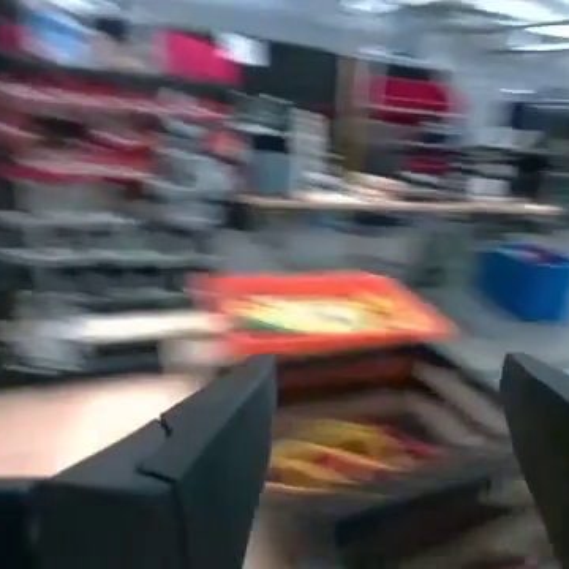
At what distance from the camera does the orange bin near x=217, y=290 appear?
38.8 cm
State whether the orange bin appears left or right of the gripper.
Left
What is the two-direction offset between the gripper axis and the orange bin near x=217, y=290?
Left 10.1 cm, down 8.2 cm
